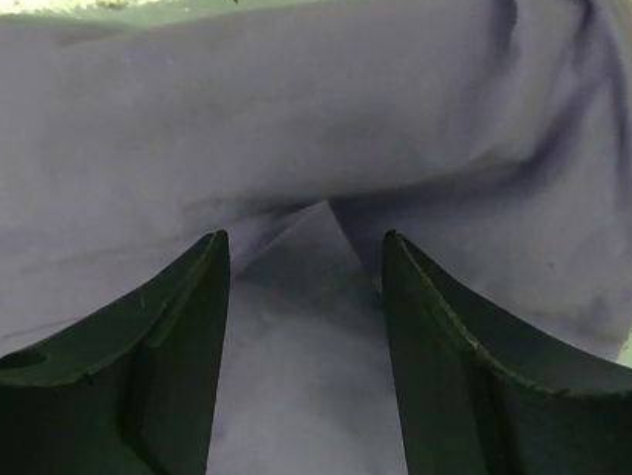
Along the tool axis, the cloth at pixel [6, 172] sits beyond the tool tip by 1.2 inches.
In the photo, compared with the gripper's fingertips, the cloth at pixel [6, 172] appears higher.
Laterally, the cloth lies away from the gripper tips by 3.4 inches left.
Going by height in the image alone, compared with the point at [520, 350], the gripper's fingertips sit higher.
